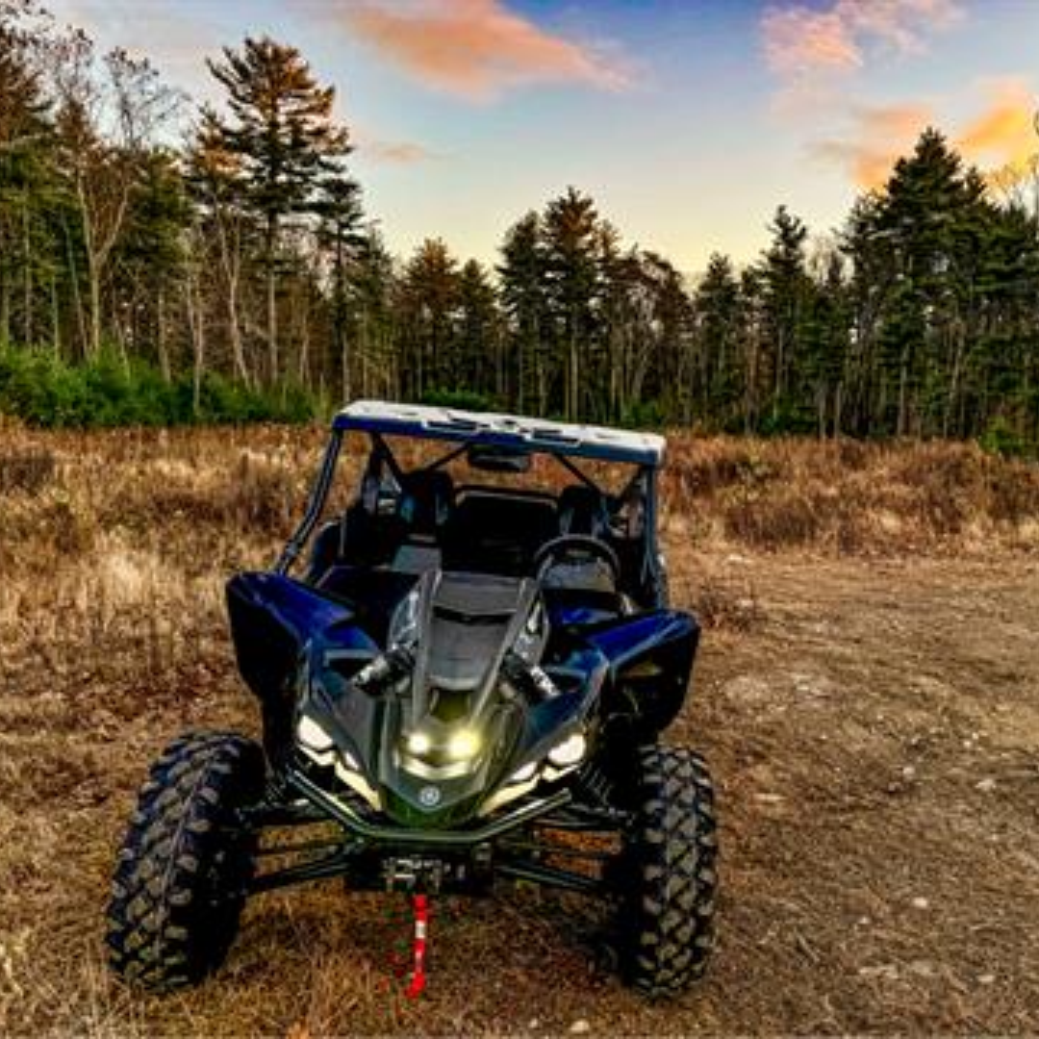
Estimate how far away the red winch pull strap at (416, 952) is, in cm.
280.3
